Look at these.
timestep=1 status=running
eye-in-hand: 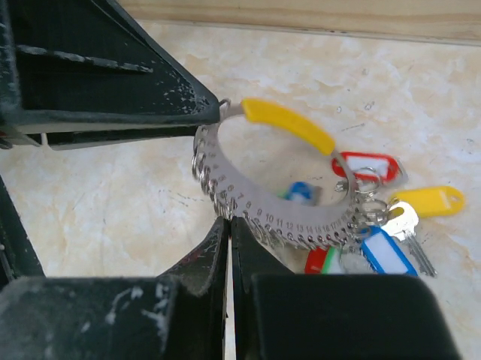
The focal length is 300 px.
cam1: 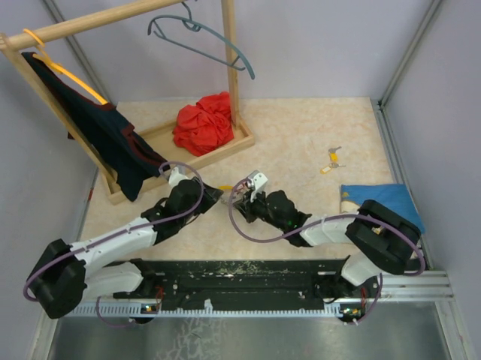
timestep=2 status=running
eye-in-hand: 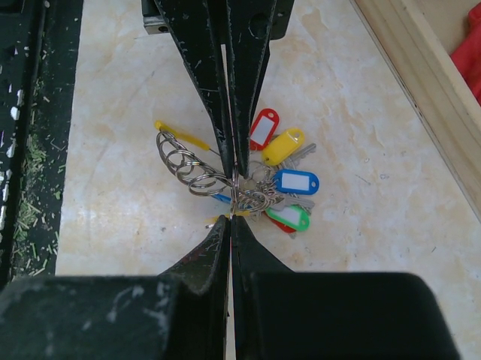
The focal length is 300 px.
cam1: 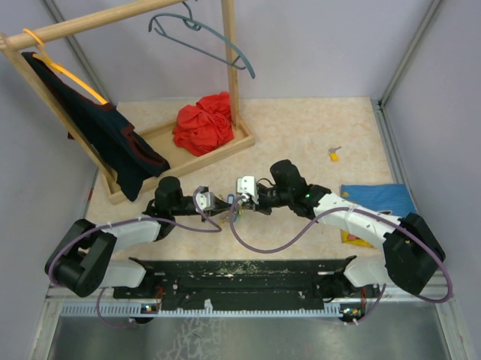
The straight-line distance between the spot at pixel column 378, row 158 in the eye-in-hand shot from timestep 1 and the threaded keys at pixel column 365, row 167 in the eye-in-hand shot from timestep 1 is 1.2 centimetres.
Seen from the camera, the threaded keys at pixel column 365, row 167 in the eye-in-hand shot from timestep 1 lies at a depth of 22.6 centimetres.
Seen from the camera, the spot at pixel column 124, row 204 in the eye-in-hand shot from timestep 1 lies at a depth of 27.3 centimetres.
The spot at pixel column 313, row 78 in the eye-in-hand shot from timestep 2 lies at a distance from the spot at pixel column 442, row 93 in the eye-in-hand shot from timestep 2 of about 13.0 centimetres.
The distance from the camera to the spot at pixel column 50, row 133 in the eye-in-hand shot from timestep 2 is 27.4 centimetres.
